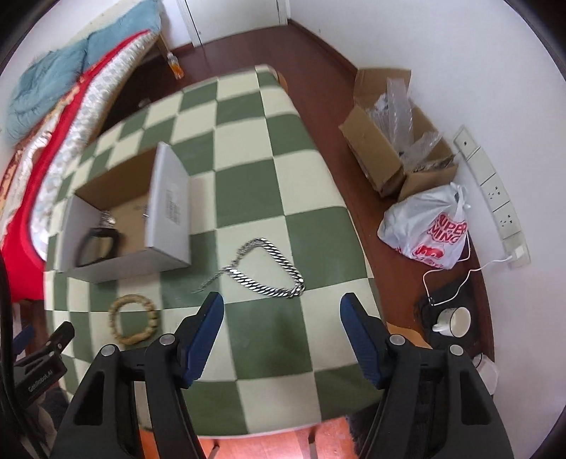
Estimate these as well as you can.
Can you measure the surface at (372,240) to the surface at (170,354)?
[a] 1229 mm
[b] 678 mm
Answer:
b
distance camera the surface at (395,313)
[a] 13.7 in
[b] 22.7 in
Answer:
b
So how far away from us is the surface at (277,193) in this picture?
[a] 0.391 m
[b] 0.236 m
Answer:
b
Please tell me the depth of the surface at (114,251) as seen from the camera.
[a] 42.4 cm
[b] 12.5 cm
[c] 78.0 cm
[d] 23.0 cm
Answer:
d
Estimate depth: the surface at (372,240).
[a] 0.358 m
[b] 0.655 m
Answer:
b
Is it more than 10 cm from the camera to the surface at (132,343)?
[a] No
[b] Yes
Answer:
b
